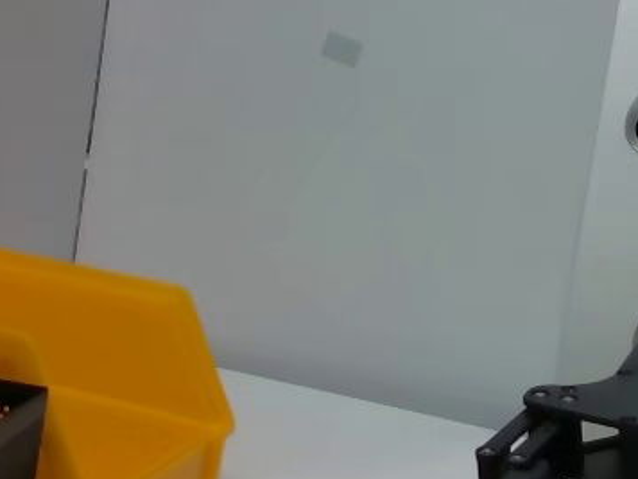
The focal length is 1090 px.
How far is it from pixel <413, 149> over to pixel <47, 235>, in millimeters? 297 millimetres.
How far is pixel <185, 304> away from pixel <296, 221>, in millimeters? 355 millimetres.
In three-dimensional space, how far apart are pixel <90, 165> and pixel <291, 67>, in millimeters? 189 millimetres.
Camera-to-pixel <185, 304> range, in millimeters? 528 millimetres.
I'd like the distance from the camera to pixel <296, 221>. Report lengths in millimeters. 877 millimetres.
